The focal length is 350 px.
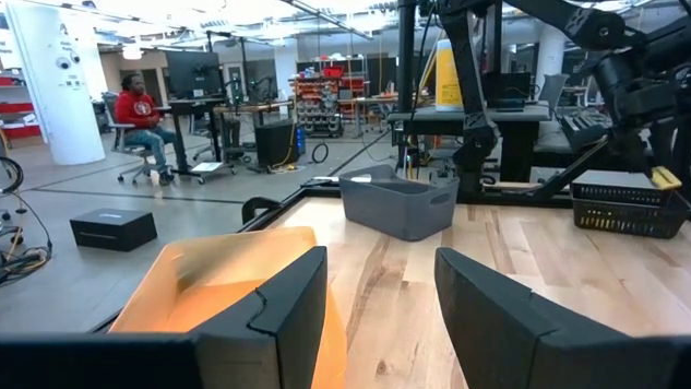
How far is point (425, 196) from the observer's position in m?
0.576

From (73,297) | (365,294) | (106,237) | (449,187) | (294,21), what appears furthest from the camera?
(294,21)

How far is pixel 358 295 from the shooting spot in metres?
0.455

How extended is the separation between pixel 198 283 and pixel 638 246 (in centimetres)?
66.2

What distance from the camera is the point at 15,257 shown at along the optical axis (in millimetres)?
2332

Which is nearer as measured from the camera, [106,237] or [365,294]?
[365,294]

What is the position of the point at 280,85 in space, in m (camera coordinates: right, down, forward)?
(-0.870, -1.442, 4.719)

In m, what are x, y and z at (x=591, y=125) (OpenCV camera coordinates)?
(0.433, -0.122, 0.614)

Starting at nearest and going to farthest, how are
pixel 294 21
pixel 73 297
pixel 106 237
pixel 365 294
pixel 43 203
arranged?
1. pixel 365 294
2. pixel 73 297
3. pixel 106 237
4. pixel 43 203
5. pixel 294 21

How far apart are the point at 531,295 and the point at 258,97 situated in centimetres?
463.7

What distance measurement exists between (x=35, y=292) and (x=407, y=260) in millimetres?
2371

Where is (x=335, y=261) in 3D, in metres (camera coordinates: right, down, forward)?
(-0.015, 0.104, 0.544)

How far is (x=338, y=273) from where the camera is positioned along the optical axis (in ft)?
1.676

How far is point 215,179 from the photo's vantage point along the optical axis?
3.690m

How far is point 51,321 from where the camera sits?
172.3cm

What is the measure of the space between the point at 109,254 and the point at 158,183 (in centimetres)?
145.5

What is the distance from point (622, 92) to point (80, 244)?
10.368ft

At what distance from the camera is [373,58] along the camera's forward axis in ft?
14.797

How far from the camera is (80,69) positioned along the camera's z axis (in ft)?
13.197

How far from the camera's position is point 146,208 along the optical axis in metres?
3.029

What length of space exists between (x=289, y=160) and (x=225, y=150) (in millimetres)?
736

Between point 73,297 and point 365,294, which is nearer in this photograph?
point 365,294

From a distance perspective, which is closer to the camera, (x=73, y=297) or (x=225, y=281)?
(x=225, y=281)
